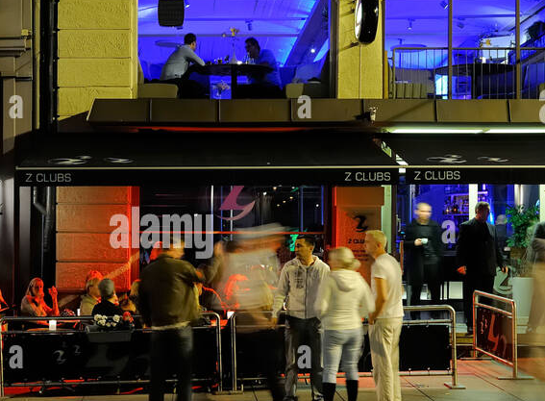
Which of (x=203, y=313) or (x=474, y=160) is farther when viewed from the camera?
(x=474, y=160)

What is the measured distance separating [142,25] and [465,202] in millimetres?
6571

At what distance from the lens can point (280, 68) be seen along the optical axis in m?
16.0

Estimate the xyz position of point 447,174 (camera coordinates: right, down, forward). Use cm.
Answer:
(264, -37, 1374)

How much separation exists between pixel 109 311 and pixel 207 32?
20.6 ft

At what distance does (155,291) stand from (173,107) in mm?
6314

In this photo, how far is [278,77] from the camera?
15.9 meters

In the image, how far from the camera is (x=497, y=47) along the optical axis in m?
16.5

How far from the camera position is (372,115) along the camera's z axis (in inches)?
596

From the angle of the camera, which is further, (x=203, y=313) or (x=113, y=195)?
(x=113, y=195)

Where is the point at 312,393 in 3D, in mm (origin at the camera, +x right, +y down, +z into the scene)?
(484, 2333, 10380)

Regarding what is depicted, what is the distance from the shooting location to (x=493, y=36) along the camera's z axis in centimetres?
1649

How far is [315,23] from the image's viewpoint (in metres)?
16.3

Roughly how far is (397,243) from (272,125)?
118 inches

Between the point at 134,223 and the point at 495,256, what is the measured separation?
6.14 metres

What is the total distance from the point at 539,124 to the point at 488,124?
0.90 m

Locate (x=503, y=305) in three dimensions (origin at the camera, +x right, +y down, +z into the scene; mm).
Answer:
(3247, 1512, 12688)

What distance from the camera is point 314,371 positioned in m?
10.3

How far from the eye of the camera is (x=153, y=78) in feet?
51.6

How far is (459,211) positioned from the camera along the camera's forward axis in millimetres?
15717
